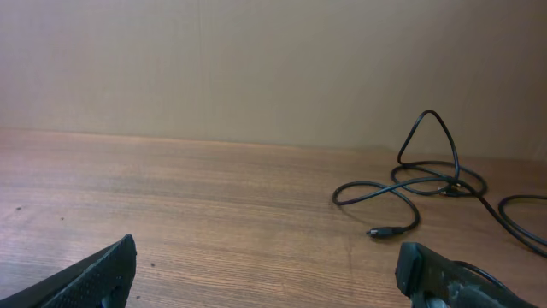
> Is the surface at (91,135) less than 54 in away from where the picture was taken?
yep
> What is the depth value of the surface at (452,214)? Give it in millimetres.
Its depth is about 418 mm.
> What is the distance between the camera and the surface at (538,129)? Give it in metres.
0.553 m, roughly.
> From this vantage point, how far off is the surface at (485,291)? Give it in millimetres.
I'd estimate 62 mm.
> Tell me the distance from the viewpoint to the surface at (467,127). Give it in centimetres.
About 57.2 cm from the camera.
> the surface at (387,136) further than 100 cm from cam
nope
